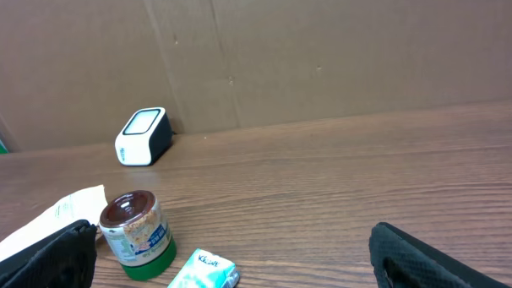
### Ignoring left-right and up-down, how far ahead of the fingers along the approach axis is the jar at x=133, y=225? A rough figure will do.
Approximately 6 inches.

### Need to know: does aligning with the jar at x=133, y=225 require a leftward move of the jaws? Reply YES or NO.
YES

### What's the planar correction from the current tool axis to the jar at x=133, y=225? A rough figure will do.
Left: 4 inches and down: 5 inches.

